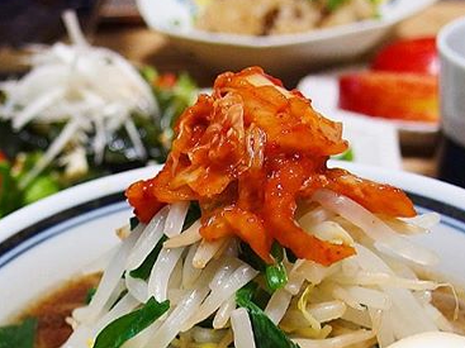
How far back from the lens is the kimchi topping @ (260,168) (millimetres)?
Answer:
364 mm
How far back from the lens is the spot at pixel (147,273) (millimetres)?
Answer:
382 mm
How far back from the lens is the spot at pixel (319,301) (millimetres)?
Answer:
378 mm
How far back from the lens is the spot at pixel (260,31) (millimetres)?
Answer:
653 mm
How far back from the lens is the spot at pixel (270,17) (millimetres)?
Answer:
656 mm
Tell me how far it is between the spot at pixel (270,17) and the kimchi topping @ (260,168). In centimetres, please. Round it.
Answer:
32 cm
